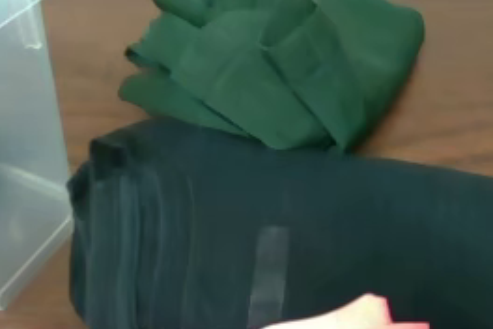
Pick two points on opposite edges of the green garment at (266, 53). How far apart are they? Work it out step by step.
Actual size: about 14.1 cm
Opposite edges: (156, 18), (396, 95)
Size in pixels = sqrt((396 - 156)^2 + (95 - 18)^2) = 252 px
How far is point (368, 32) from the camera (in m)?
0.351
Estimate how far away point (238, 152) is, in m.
0.288
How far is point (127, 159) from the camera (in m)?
0.287
